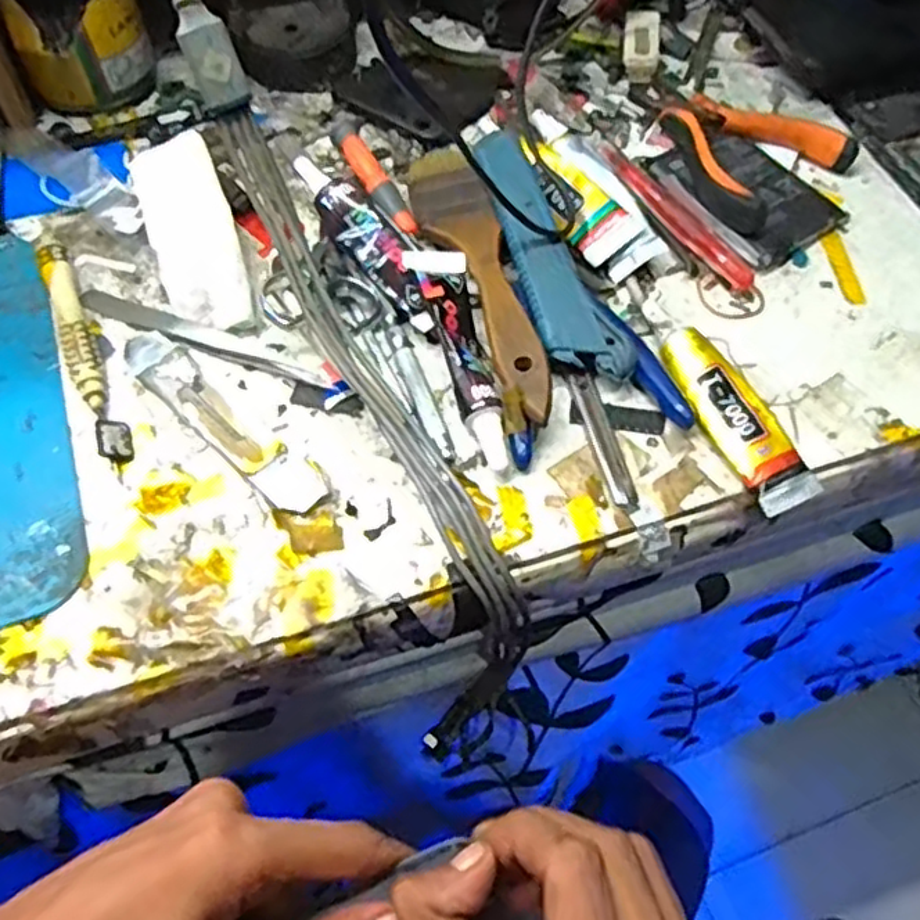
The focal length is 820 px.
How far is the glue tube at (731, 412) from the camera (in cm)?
33.3
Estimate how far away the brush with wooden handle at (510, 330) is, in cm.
36.5
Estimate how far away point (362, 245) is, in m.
0.36
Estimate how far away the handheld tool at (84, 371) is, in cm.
34.4
